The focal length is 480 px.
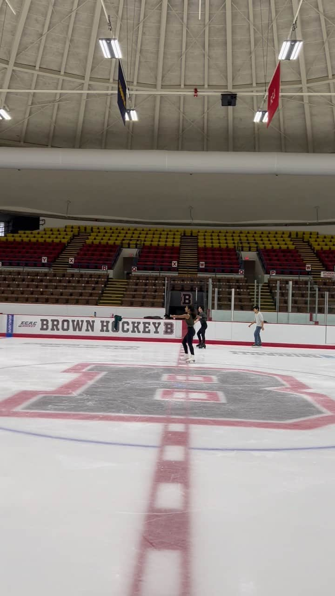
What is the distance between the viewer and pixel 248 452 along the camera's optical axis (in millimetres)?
3703

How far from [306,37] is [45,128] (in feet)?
42.4

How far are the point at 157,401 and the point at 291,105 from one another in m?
20.8

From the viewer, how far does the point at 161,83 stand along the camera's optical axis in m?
22.4

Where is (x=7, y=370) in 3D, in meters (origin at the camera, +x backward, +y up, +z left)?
(-8.00, -1.22, 2.68)

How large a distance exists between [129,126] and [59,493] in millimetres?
23619

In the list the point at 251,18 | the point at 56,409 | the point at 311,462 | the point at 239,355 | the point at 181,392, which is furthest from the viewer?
the point at 251,18

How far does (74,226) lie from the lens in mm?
31156

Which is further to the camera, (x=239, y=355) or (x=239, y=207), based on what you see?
(x=239, y=207)

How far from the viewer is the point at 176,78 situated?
2230 cm

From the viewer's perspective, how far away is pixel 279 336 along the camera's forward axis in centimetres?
1712

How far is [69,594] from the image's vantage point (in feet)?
5.66

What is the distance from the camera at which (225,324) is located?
17609 millimetres

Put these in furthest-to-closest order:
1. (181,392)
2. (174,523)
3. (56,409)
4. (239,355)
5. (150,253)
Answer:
(150,253) → (239,355) → (181,392) → (56,409) → (174,523)

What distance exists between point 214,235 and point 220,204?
2224 millimetres

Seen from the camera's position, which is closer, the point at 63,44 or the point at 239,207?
the point at 63,44

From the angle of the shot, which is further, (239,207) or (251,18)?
(239,207)

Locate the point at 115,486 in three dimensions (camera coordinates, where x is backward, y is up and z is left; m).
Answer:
(-2.87, -1.13, 0.31)

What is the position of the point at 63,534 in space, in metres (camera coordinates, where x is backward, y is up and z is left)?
(-2.18, -1.08, 0.48)

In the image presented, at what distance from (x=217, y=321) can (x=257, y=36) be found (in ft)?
41.0

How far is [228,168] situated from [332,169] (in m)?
4.85

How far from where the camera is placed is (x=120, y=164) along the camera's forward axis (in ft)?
74.8

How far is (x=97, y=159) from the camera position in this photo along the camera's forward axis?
74.8 feet
